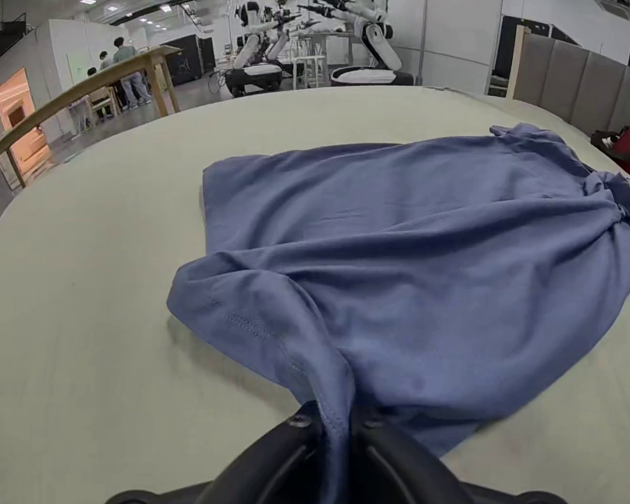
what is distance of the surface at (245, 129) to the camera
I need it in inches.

17.3 in

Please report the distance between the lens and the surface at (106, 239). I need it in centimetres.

23.9 cm

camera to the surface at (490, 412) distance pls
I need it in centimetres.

10.3 cm

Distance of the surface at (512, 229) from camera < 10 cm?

no

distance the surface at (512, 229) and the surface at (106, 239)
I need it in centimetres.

38.6 cm

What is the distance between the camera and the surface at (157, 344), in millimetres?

144 mm

